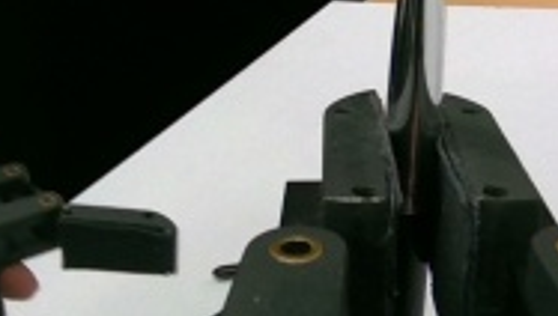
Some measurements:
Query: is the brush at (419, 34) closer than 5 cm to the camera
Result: No.
